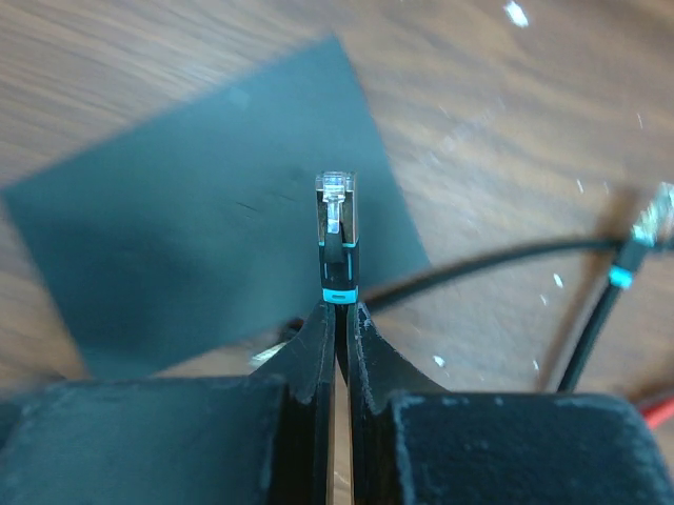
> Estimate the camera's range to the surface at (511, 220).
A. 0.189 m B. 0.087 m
A
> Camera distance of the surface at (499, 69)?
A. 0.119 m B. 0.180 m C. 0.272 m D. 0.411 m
B
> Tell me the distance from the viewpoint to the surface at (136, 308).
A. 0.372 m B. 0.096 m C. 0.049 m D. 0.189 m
D
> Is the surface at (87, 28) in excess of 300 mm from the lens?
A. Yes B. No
B
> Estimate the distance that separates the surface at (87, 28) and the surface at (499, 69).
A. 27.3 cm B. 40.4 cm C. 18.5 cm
C
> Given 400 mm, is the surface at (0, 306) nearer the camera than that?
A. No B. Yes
B
